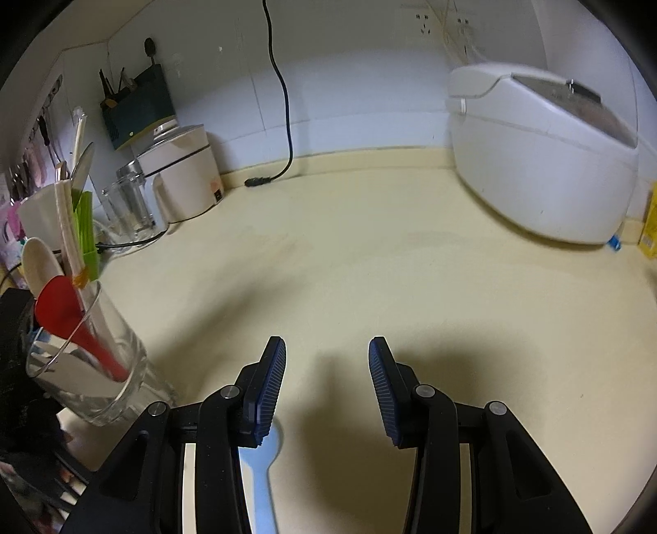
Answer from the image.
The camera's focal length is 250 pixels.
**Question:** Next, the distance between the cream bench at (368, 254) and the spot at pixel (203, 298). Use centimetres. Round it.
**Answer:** 19 centimetres

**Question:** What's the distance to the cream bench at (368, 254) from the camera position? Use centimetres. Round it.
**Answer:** 26 centimetres

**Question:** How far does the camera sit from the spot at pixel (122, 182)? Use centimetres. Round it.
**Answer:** 42 centimetres

